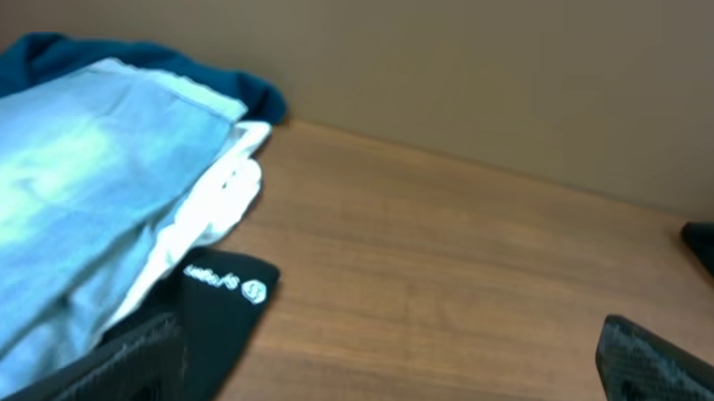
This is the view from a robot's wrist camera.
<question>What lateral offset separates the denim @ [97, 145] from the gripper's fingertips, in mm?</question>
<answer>266 mm to the left</answer>
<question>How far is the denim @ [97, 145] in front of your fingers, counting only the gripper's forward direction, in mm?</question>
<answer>~283 mm</answer>
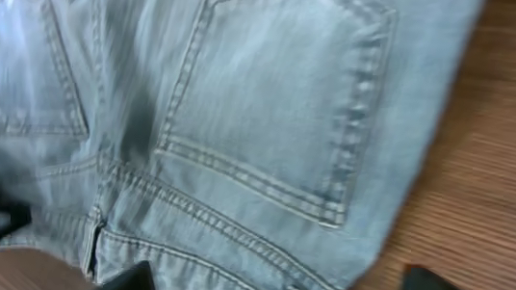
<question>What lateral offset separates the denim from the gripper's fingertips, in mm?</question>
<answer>53 mm to the left</answer>
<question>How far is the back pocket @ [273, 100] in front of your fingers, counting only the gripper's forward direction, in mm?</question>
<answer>~124 mm</answer>
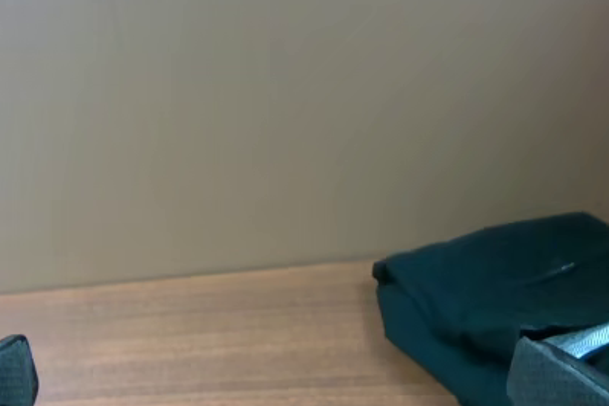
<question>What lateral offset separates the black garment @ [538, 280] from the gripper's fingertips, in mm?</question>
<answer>235 mm to the right</answer>
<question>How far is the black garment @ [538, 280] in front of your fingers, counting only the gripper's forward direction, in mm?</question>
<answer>~310 mm</answer>
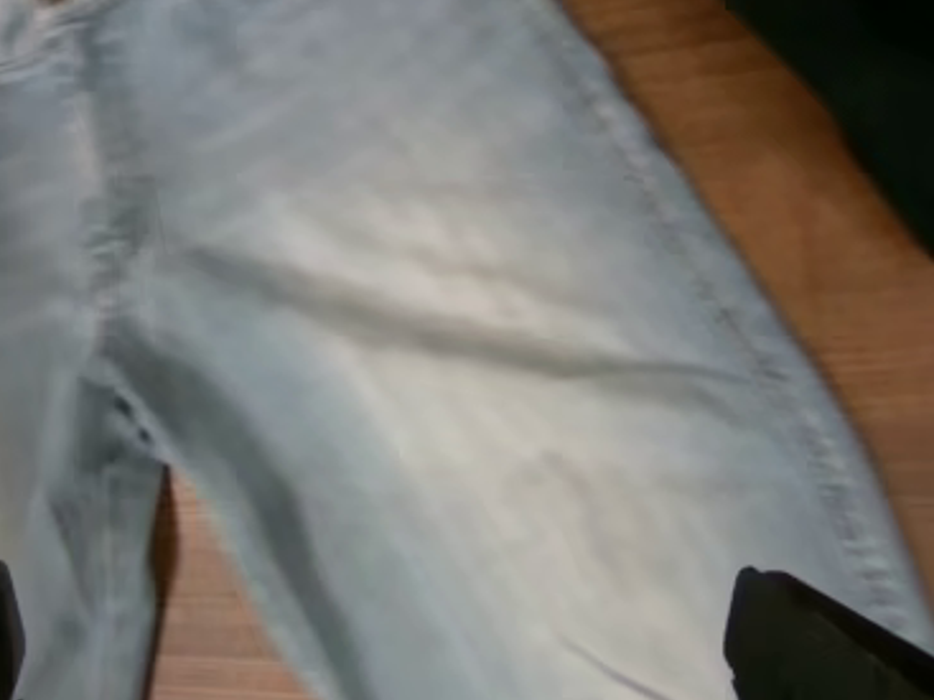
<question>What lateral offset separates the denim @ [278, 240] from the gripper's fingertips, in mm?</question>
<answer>53 mm to the left</answer>
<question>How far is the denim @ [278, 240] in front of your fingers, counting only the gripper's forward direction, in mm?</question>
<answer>~277 mm</answer>
